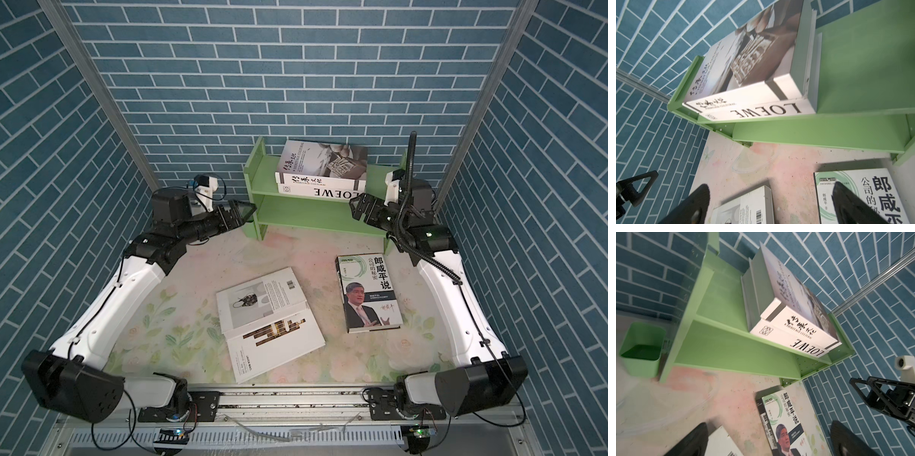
[request] For alignment with the small green cup near column 643, row 350, would you move the gripper left or right?
1. left
2. right
[reply] 1.
[request] How far forward must the end effector still travel before its fingertips draw even with the small green cup near column 643, row 350?
1. 17.3 inches
2. 3.1 inches
3. 9.8 inches
4. 5.5 inches
[reply] 3.
